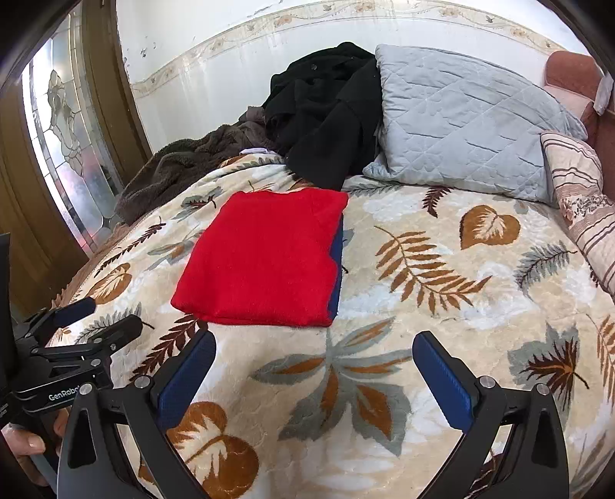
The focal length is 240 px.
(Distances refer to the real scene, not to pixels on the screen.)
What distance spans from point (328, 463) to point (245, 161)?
0.679 metres

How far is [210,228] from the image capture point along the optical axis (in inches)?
12.47

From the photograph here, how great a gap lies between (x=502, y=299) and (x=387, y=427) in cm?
20.0

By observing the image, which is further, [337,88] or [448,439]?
[337,88]

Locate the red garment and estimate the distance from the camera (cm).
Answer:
(265,257), 26.4 cm

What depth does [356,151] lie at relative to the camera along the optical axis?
446mm

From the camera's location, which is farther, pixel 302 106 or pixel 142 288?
pixel 302 106

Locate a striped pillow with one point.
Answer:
[580, 200]

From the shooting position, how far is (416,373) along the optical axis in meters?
0.189

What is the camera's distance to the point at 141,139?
2.746 ft

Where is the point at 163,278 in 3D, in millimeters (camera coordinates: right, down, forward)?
(-228, 24, 311)

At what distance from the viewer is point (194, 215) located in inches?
18.79

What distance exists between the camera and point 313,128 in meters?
0.470

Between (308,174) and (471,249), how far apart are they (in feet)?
1.201

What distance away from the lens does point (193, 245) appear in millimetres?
377

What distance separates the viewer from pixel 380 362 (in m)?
0.207

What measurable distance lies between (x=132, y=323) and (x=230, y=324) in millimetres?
134

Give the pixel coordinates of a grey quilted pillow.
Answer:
(461, 119)

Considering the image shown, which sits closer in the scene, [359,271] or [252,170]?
[359,271]

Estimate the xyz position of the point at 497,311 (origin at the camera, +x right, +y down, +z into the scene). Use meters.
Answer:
(0.216, 0.058, 0.209)
